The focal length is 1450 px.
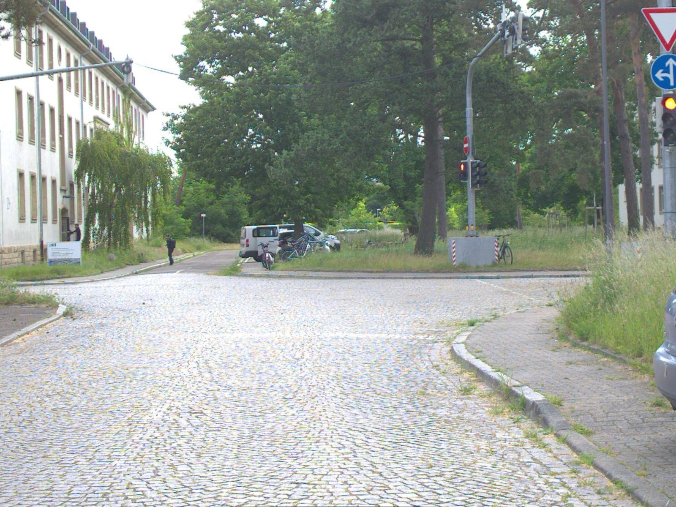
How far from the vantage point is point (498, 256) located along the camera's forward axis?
45.5 metres

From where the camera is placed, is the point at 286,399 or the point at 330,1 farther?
the point at 330,1

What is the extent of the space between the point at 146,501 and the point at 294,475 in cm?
118

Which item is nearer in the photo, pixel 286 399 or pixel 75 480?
pixel 75 480

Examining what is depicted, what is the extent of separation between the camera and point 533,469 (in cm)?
943

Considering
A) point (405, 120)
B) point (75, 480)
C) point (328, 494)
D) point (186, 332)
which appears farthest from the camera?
point (405, 120)

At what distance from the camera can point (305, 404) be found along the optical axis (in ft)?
41.1

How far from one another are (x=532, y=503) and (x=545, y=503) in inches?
2.8

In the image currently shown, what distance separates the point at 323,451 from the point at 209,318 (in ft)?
47.8

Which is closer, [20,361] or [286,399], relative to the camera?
[286,399]

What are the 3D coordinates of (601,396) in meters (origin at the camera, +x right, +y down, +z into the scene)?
(2.18, 1.18, 12.01)

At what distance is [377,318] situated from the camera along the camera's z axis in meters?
24.0

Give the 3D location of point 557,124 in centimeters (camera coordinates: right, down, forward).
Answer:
(795, -465, 5243)

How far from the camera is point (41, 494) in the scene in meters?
8.40

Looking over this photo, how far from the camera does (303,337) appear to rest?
1993 cm

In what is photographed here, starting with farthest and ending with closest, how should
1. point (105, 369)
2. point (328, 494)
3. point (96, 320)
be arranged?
point (96, 320) > point (105, 369) > point (328, 494)

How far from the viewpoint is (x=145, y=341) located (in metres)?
20.0

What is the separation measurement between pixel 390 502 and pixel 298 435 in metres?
2.65

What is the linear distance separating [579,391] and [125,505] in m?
5.40

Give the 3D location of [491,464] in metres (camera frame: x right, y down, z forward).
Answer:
(0.99, 1.36, 9.35)

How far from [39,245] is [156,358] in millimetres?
46581

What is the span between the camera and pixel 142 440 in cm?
1049

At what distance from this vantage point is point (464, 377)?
1502 cm
